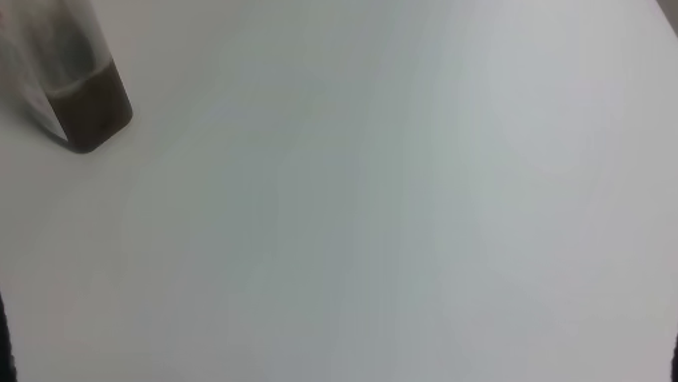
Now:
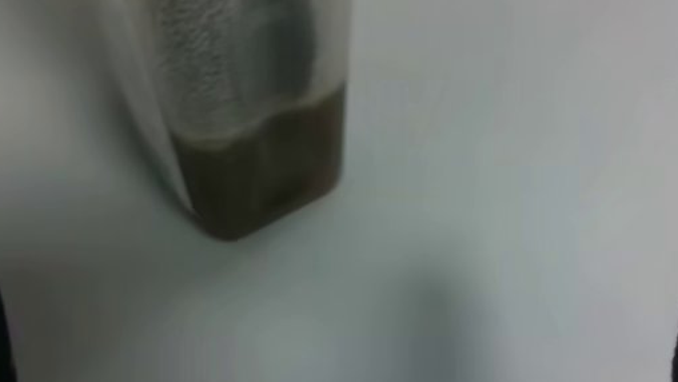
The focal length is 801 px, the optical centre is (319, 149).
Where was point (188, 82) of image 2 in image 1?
[47, 66]
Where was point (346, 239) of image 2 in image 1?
[137, 134]
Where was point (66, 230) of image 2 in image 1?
[12, 158]
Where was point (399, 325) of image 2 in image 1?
[163, 158]
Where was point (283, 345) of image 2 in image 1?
[116, 176]
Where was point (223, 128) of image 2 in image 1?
[66, 85]
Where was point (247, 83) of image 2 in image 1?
[69, 64]
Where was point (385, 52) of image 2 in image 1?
[144, 57]
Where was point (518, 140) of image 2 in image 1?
[208, 80]
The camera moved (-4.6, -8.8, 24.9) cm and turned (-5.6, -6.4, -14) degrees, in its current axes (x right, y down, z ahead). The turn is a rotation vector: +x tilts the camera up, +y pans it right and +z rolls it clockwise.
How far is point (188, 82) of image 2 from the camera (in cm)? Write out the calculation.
Same point in image 1: (47, 66)
Lens distortion: small
Without the rotation = (47, 66) rotated by (5.6, 6.4, 14) degrees = (176, -62)
Parallax in y = -62 - 82 = -144 px
Pixels from centre = -62 - 149 = -211 px
Depth = (focal length * move down - pixels from centre * move ahead) / parallax = (801 * (-8.8) - (-211) * 24.9) / (-144) = (-7048.8 - (-5253.9)) / (-144) = -1794.9 / (-144) = 12.5 cm
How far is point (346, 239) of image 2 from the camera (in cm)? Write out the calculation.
Same point in image 1: (137, 134)
Lens distortion: small
Without the rotation = (137, 134) rotated by (5.6, 6.4, 14) degrees = (246, 24)
Parallax in y = 24 - 239 = -215 px
Pixels from centre = 24 - 149 = -125 px
Depth = (focal length * move down - pixels from centre * move ahead) / parallax = (801 * (-8.8) - (-125) * 24.9) / (-215) = (-7048.8 - (-3112.5)) / (-215) = -3936.3 / (-215) = 18.3 cm
